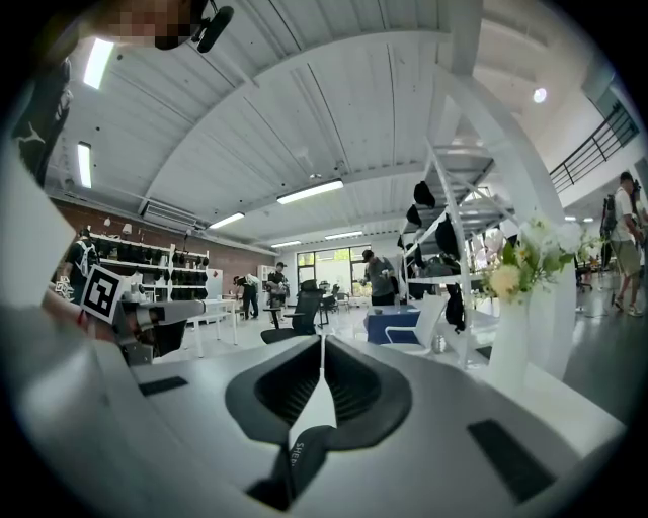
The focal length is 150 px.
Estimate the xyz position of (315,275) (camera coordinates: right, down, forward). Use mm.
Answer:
(-359, 503, 4881)

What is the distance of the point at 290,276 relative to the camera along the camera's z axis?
16.186 feet

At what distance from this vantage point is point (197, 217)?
340.2 cm

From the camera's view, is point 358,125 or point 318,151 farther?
point 318,151

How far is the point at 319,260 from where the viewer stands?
4939 mm

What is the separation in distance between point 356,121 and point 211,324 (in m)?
5.196

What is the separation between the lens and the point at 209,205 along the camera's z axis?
3068 millimetres

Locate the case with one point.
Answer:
[301, 455]

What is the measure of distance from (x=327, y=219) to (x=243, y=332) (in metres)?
3.735

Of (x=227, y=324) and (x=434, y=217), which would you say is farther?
(x=227, y=324)

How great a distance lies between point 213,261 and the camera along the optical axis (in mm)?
4323

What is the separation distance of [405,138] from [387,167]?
0.640m

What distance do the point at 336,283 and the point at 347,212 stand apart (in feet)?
7.217

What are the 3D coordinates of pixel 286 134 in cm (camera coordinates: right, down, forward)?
(-53.5, -166.9, 164.2)

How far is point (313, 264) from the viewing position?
15.991 ft

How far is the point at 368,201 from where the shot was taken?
356.4 centimetres

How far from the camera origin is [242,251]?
17.364 ft

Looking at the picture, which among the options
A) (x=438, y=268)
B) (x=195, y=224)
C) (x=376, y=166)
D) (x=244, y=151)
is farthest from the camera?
(x=195, y=224)
